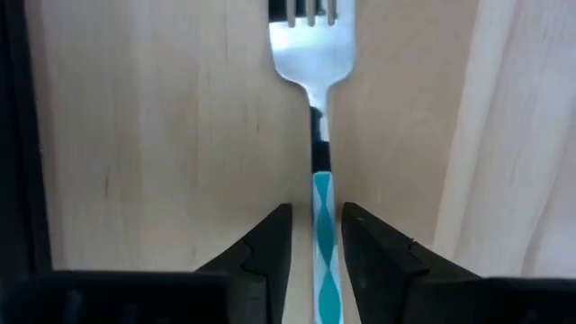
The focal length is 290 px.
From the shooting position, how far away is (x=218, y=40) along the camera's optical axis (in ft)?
0.299

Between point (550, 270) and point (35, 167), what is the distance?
19.4 centimetres

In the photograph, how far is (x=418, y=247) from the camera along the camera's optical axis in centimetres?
6.9

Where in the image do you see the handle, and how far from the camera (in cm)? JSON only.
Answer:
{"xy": [323, 202], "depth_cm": 9.8}

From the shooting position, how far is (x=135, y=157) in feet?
0.313

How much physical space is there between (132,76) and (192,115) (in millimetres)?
21

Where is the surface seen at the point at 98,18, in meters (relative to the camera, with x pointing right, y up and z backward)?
(-0.058, 0.044, -0.087)

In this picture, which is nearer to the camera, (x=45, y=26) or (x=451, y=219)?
(x=45, y=26)

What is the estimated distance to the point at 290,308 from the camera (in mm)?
110

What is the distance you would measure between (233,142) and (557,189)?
12.4 cm

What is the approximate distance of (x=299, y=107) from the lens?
0.097 m

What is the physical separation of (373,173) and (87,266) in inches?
4.16

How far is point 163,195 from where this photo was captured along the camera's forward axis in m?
0.099

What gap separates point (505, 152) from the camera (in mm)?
107

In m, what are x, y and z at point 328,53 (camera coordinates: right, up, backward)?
(0.012, 0.035, -0.092)

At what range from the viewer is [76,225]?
9.8cm
